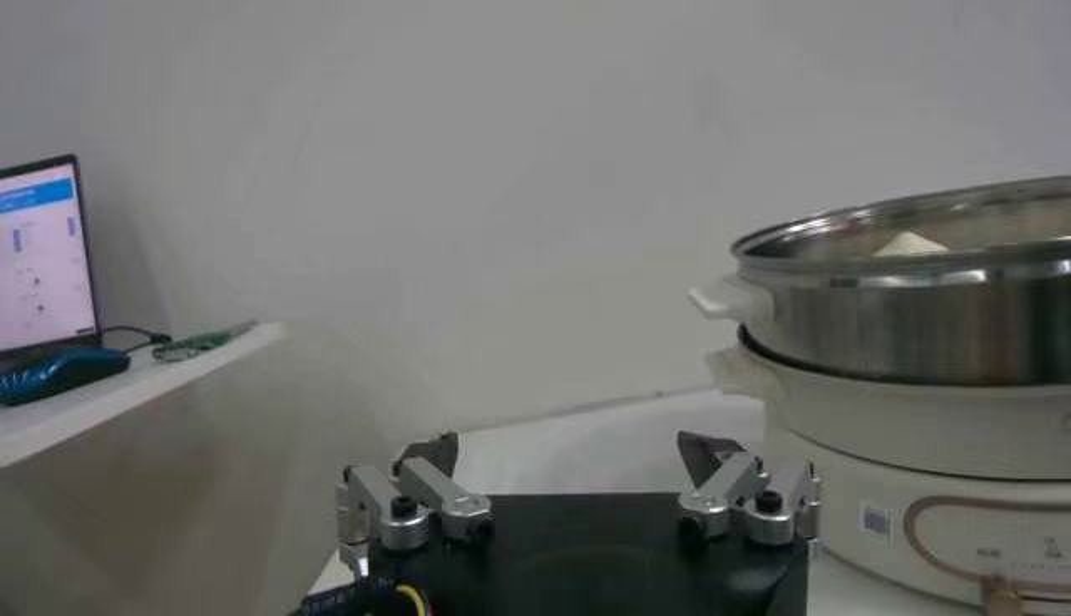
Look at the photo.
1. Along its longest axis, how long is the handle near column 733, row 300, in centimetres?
6.0 centimetres
